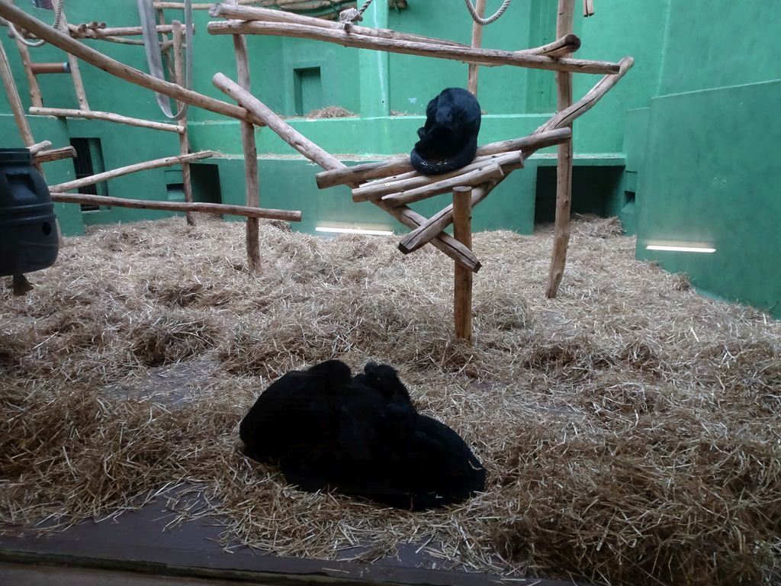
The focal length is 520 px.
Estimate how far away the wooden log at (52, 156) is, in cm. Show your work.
Opposite edges: (34, 158), (75, 151)
Actual size ≈ 37.7 cm
Size in the image = √((75 - 34)² + (158 - 151)²) = 42 px
Depth = focal length · actual size / size in the image = 520 · 37.7 / 42 = 466.8 cm
